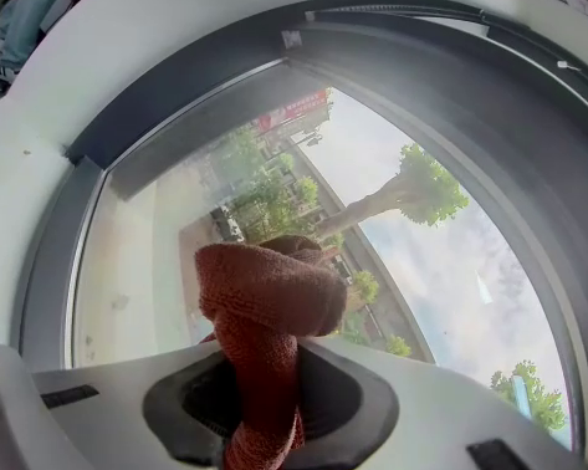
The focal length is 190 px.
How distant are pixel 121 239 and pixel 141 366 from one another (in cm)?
59.6

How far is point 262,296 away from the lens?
0.239 feet

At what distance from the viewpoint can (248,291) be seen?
72mm

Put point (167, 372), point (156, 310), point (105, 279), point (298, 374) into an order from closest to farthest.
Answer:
1. point (167, 372)
2. point (298, 374)
3. point (105, 279)
4. point (156, 310)

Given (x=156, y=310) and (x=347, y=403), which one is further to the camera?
(x=156, y=310)

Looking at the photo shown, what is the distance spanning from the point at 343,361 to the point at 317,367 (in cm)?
1.2

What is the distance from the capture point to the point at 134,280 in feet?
1.402

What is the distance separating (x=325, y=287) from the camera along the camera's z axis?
83 mm

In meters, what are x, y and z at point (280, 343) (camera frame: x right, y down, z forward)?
(-0.005, 0.046, 0.073)

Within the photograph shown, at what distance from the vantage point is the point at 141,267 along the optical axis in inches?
18.50

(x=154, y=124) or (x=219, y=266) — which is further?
(x=154, y=124)

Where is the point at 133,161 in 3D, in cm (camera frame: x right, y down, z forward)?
(-42.8, -20.6, 38.7)

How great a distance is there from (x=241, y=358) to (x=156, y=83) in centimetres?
52.4

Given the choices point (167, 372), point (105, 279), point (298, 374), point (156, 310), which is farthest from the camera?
point (156, 310)

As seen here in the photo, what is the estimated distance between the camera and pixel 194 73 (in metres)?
0.308

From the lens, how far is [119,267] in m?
0.391

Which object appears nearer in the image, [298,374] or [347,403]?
[347,403]

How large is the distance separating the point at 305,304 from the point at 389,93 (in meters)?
0.241

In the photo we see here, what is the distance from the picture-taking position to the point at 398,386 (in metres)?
0.048

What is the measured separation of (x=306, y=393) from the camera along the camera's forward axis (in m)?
0.076

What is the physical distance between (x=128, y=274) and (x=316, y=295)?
591 mm

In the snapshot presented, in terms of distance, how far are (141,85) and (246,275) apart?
1.662ft

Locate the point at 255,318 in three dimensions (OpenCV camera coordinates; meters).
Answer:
(-0.015, 0.034, 0.072)
